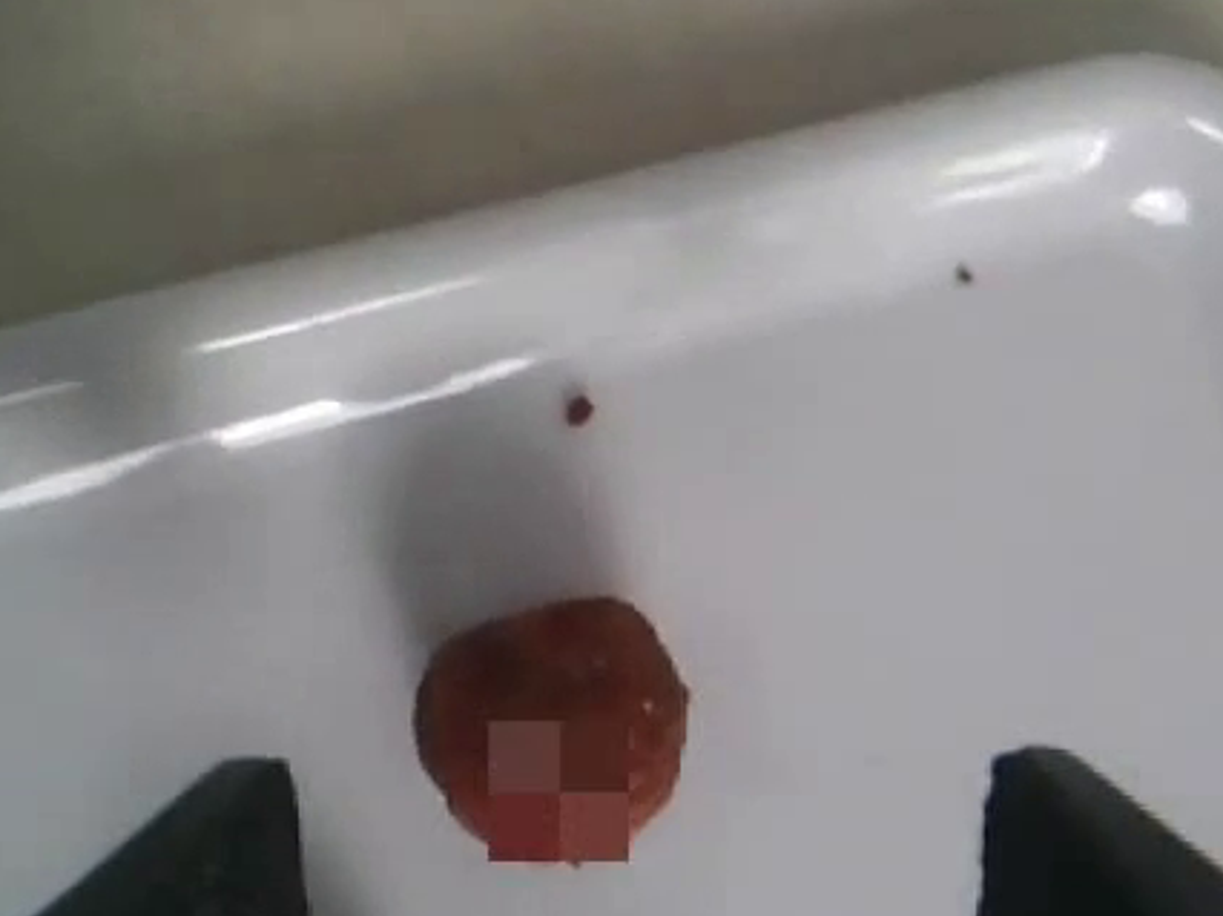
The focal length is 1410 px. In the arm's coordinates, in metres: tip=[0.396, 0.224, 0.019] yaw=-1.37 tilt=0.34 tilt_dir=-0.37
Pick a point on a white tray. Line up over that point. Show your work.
White tray: pixel (1089, 498)
Going straight down, the gripper lands at: (611, 804)
Offset right in the image ≈ 0.061 m
Offset up in the image ≈ 0.028 m
Image right, in the arm's axes = (cos(yaw), sin(yaw)) = (cos(-1.37), sin(-1.37)) = (0.199, -0.980)
Image up, in the arm's axes = (-sin(yaw), cos(yaw)) = (0.980, 0.199)
Move = offset right × image right + offset up × image up = 0.061 × (0.199, -0.980) + 0.028 × (0.980, 0.199) = (0.040, -0.054) m
New position = tip + move = (0.396, 0.224) + (0.040, -0.054) = (0.436, 0.170) m
Length of the move = √(0.040² + (-0.054)²) = 0.067 m
Already lined up (within 0.02 m)? 0.067 ≥ 0.02, so no
